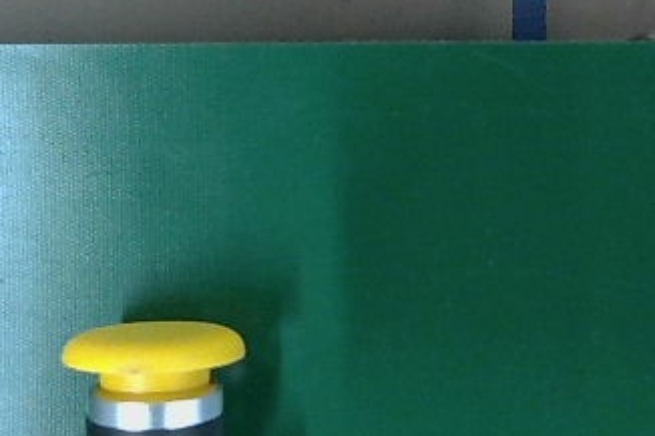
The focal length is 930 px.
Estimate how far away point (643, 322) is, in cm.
21.8
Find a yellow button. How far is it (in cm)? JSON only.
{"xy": [137, 360], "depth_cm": 20.1}
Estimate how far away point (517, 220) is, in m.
0.219
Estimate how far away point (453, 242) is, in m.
0.220
